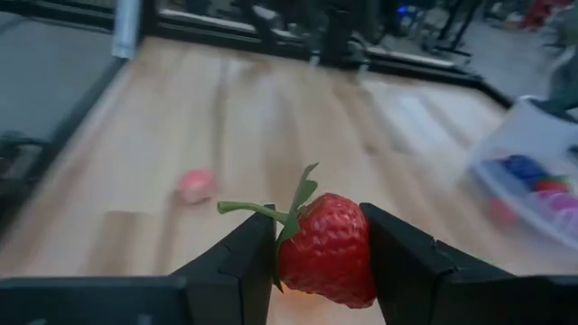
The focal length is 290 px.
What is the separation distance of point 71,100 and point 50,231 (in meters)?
0.183

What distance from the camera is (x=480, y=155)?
0.339 metres

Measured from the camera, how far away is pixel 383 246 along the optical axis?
0.082 meters

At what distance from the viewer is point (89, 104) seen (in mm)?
323

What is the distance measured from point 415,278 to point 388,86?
21.87 inches

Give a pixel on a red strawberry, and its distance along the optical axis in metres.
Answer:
(326, 248), 0.085 metres

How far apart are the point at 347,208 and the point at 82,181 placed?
0.790ft

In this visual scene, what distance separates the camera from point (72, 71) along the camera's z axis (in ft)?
1.200

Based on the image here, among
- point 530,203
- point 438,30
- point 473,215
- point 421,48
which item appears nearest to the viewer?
point 530,203

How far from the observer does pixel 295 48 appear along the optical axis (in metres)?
0.564

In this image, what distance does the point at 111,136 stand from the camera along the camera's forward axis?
0.957 feet

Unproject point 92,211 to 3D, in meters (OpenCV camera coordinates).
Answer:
(-0.151, 0.036, 0.222)

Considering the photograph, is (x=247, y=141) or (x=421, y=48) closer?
(x=247, y=141)

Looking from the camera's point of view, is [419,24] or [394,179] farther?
[419,24]

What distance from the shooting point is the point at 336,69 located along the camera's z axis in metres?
0.578

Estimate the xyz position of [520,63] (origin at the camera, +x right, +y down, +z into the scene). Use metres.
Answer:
(3.536, -1.559, 4.464)

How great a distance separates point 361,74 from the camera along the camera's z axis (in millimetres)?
583
